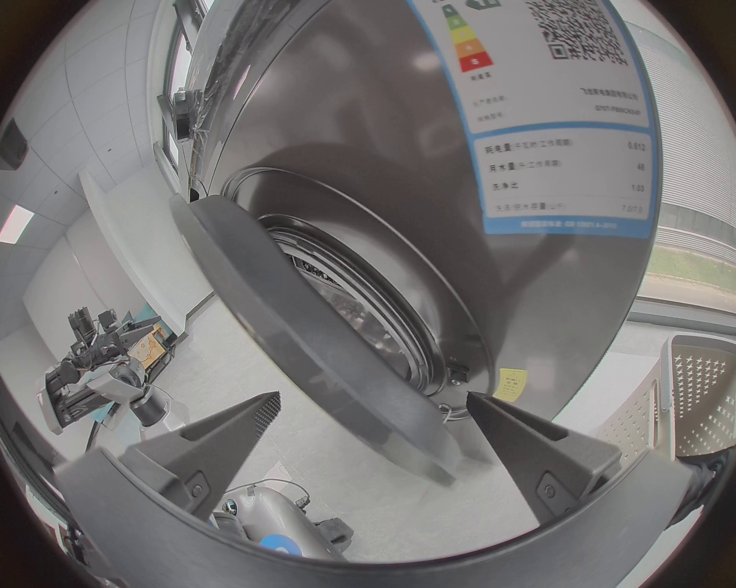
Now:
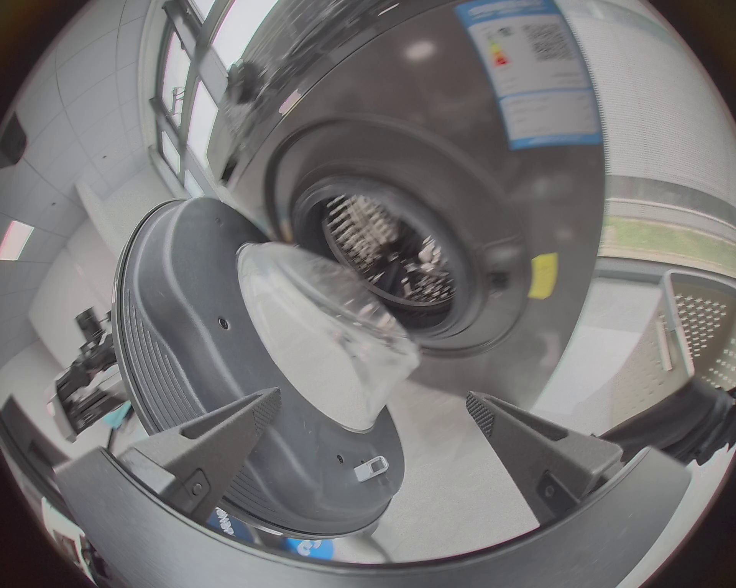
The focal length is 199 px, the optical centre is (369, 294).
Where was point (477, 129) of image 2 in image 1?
[424, 199]
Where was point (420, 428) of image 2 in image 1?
[387, 468]
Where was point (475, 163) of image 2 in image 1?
[422, 250]
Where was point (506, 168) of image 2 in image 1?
[470, 264]
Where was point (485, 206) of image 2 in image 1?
[439, 304]
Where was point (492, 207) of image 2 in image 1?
[447, 307]
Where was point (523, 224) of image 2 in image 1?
[490, 335]
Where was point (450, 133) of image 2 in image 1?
[385, 202]
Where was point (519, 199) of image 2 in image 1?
[487, 306]
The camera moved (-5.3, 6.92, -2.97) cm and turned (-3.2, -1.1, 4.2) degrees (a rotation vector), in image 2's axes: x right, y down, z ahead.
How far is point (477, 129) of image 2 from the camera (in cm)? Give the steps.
Same point in image 1: (424, 199)
Lens distortion: too large to triangulate
Depth: about 10.2 cm
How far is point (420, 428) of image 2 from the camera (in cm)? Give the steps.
Same point in image 1: (387, 468)
Lens distortion: too large to triangulate
Depth: about 49.8 cm
